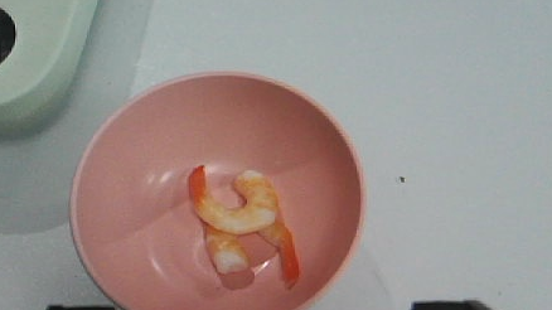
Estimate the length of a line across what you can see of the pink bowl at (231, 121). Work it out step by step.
True size ≈ 13.2 cm
Edge pixels: (71, 204), (363, 204)
Apparent size = 363 - 71 = 292 px
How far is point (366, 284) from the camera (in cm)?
32.5
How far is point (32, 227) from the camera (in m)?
0.34
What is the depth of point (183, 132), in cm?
32.9
